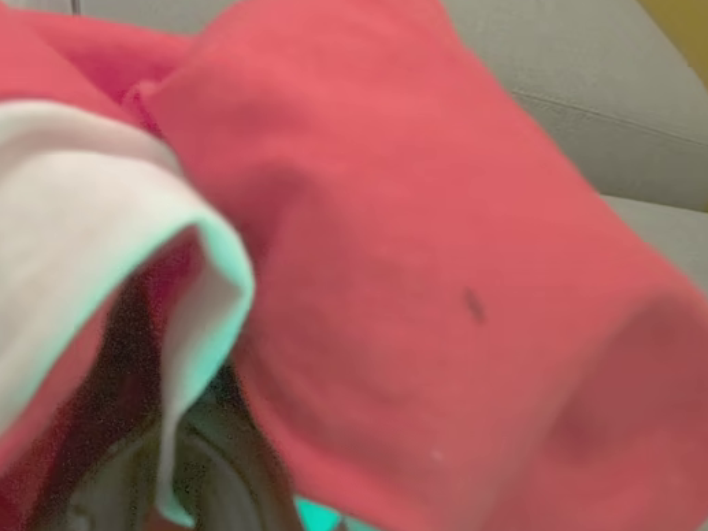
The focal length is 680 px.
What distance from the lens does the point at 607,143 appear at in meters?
0.617

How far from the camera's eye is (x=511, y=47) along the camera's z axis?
1.836ft

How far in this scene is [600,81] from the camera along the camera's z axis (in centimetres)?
61.6

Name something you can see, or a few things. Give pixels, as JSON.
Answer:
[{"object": "red garment", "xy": [382, 236]}]

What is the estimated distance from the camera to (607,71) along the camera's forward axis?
2.082ft

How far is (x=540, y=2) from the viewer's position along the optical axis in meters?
0.644

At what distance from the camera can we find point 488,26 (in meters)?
0.555

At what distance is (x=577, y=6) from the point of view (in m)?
0.681
